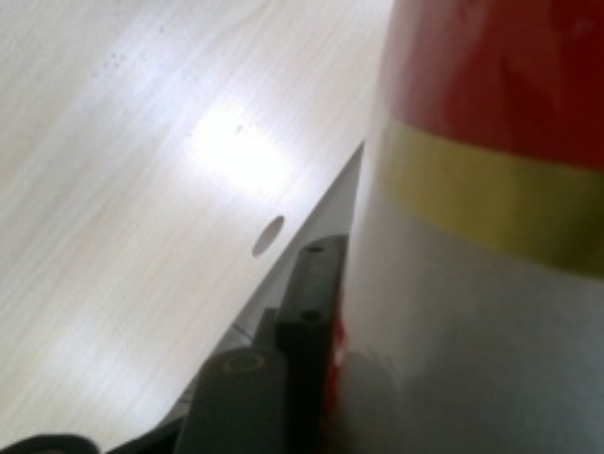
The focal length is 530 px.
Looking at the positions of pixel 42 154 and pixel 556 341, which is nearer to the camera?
pixel 556 341

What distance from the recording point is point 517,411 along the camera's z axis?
5.8 cm

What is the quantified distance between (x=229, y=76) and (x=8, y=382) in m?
0.221

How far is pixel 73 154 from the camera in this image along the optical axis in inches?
10.03

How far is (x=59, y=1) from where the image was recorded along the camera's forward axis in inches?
7.89

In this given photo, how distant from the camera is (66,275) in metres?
0.312

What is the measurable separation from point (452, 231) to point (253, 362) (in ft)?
0.123

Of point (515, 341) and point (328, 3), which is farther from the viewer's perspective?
point (328, 3)

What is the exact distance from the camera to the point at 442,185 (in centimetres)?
6.3

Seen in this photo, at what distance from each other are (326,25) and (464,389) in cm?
35.2

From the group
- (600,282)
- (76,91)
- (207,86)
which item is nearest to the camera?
(600,282)

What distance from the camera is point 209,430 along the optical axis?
67 mm

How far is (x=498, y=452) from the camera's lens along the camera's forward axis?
0.196ft

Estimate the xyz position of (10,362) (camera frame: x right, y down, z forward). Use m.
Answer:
(-0.164, 0.078, 0.320)

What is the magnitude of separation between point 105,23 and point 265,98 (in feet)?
0.516

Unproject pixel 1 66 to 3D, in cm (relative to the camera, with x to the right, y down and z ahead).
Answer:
(-10.2, -5.5, 19.8)

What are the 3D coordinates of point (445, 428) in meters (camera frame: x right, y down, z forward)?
(0.018, 0.025, 0.064)

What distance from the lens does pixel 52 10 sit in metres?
0.201

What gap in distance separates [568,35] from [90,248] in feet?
0.995

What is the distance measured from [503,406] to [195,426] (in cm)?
3.8

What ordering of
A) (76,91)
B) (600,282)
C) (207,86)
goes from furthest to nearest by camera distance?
1. (207,86)
2. (76,91)
3. (600,282)

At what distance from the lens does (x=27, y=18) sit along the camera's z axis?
0.640 feet
